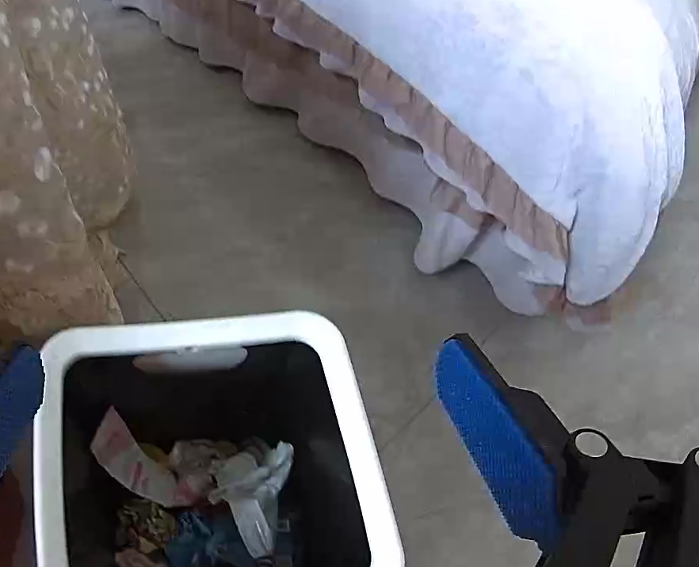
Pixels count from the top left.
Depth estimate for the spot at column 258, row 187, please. 79.1 centimetres
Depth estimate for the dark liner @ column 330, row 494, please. 33.5 centimetres
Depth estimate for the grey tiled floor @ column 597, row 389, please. 71.6 centimetres
